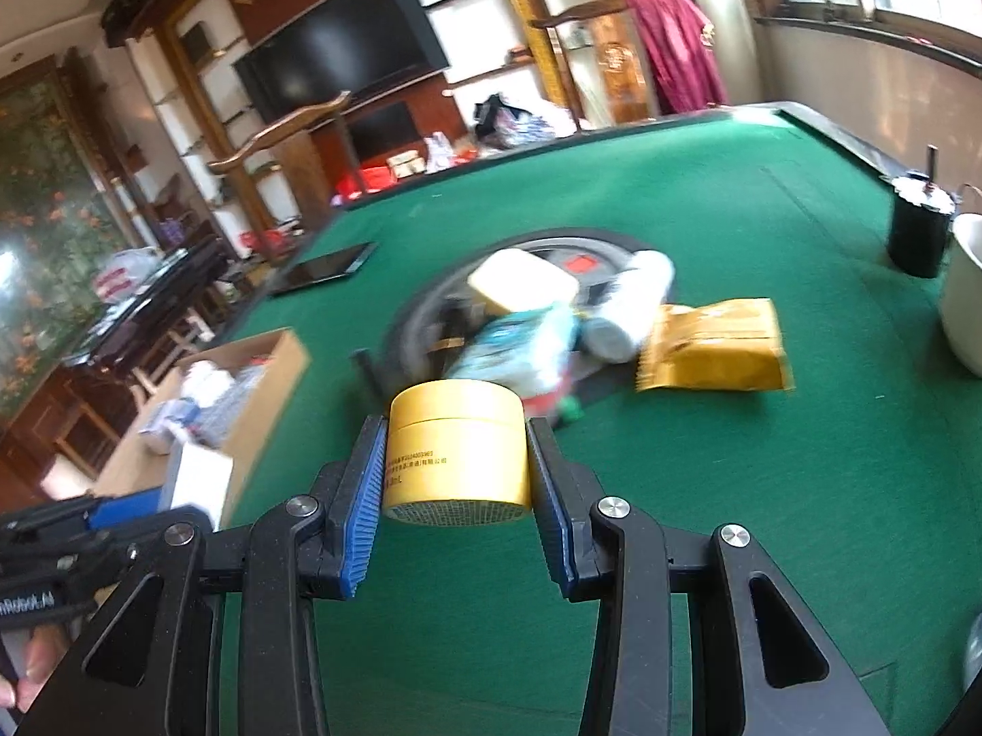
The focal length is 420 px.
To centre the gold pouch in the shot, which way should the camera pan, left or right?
right
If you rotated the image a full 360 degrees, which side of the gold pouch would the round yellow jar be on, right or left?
left
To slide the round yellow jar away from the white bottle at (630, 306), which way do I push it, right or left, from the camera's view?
left
